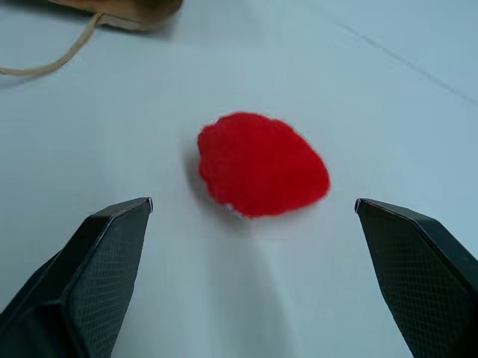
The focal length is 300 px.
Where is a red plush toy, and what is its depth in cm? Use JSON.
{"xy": [259, 168], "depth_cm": 14.5}
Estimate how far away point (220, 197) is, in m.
0.14
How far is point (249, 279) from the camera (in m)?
0.14
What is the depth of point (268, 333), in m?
0.13
